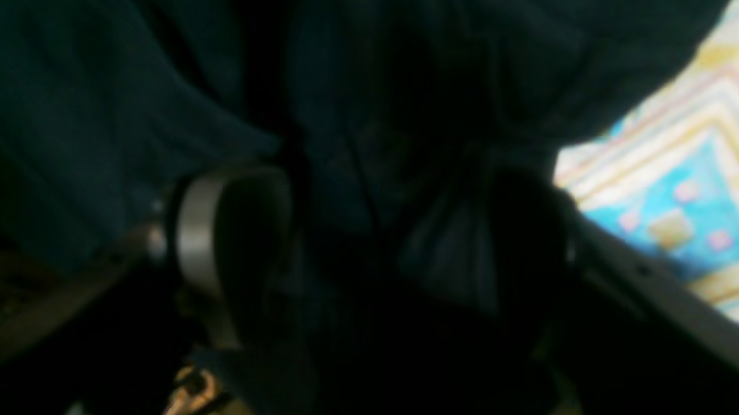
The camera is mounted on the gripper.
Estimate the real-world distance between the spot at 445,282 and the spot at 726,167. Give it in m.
~0.066 meters.
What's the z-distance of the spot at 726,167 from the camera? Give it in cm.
~9.0 centimeters.
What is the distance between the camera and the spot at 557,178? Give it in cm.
~10.5 centimeters.
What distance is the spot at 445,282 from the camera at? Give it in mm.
~112 millimeters.
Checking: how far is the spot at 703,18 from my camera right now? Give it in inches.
~3.4 inches.
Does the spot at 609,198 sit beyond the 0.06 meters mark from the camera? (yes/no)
Yes.
